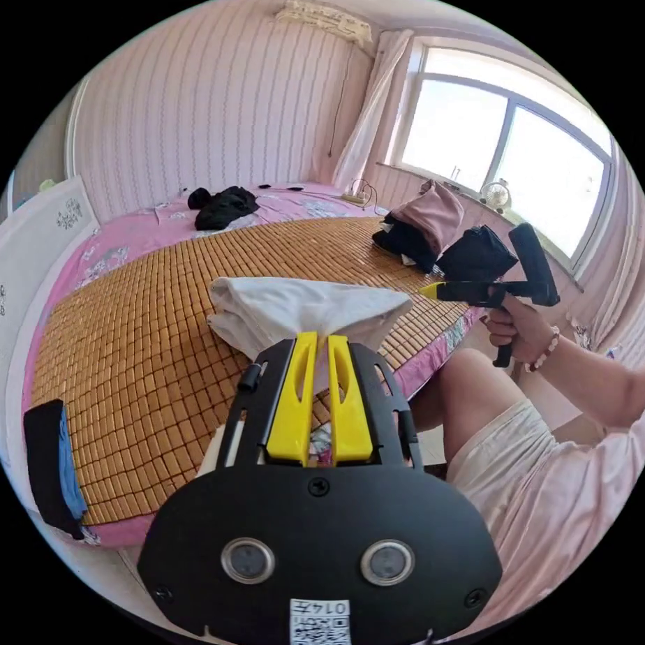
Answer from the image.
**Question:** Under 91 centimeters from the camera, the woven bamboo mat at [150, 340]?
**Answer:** Yes

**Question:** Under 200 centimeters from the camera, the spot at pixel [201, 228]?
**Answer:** Yes

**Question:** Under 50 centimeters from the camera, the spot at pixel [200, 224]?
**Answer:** No

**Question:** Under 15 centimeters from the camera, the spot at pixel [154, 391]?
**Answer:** No

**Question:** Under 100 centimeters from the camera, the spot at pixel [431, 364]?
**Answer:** Yes

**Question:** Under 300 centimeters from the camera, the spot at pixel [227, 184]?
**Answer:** Yes

